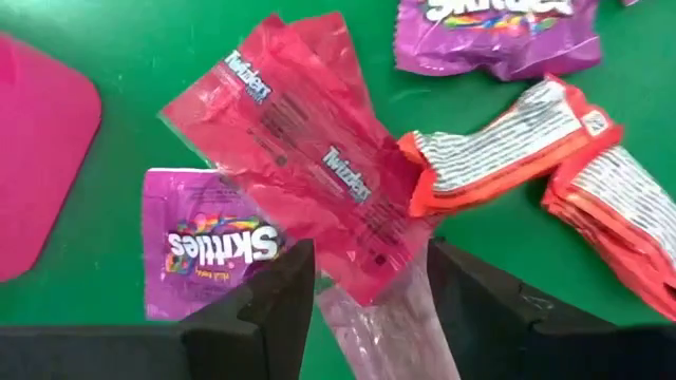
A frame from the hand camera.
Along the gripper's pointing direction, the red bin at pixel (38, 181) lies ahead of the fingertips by 1.8 in.
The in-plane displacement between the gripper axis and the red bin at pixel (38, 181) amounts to 5.7 in to the left and 0.4 in up.
